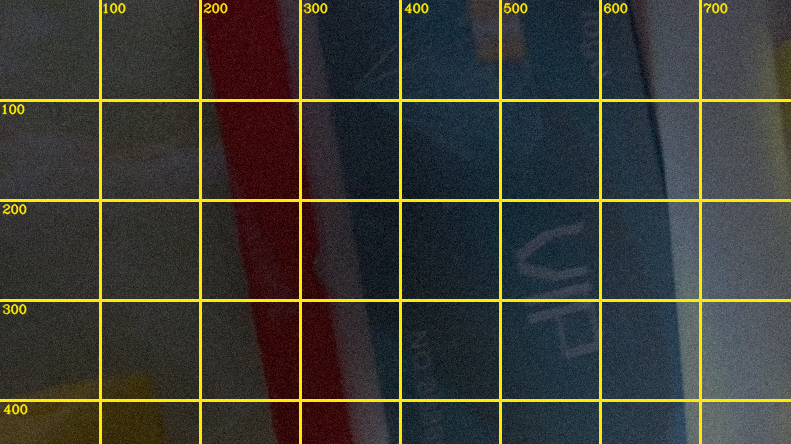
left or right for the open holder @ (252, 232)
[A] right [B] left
[B] left

